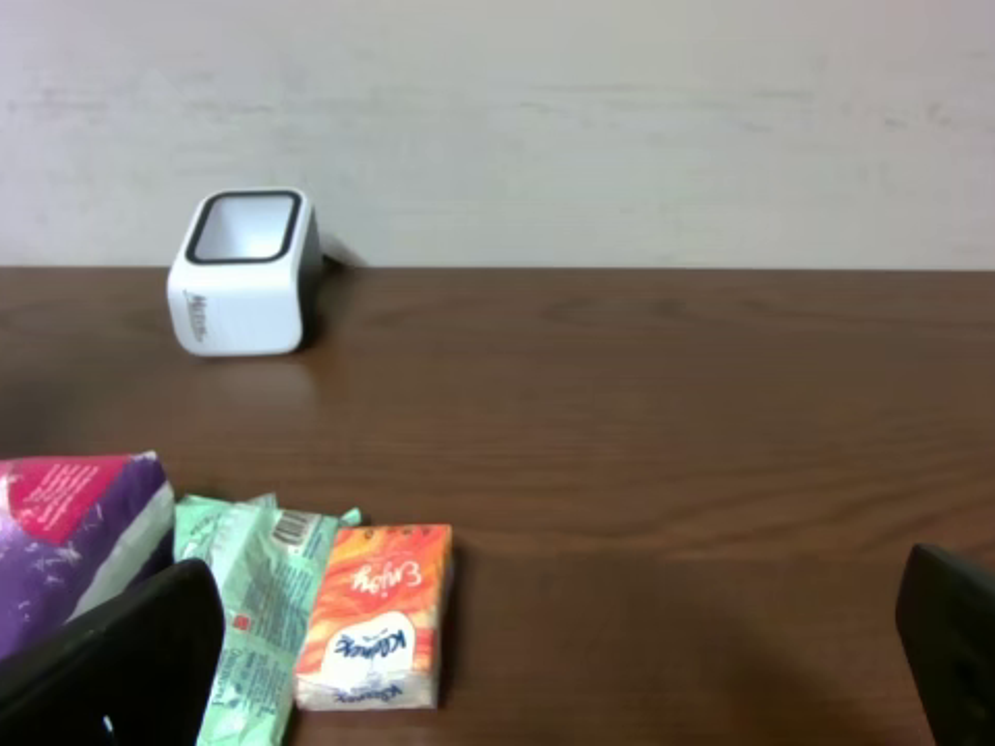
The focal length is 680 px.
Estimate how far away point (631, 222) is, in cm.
59.1
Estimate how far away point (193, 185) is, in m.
0.576
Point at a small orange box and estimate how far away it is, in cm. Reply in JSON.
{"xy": [367, 666], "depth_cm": 24.0}
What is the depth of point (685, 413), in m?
0.414
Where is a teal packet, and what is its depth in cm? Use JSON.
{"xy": [260, 541], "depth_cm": 28.1}
